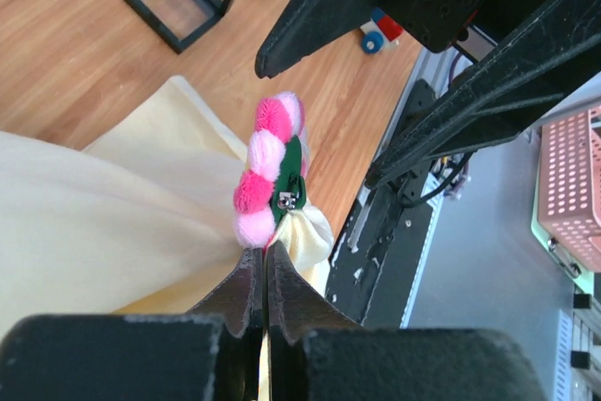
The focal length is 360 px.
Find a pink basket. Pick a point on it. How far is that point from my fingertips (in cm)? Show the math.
Where the fingertips would meet: pixel (266, 246), depth ≈ 14.9 cm
Pink basket: pixel (578, 156), depth ≈ 63.2 cm
Forward = object depth − fingertip depth = 63.2 − 14.9 = 48.3 cm
Right of the fingertips ≈ 55.0 cm
Down from the fingertips ≈ -10.1 cm
Total distance = √(forward² + right² + down²) = √(48.3² + 55.0² + (-10.1)²) = 73.9 cm
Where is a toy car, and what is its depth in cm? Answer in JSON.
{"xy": [381, 29], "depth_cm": 47.3}
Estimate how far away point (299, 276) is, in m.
0.10
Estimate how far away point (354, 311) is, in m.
0.39
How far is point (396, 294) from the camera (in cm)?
41.9
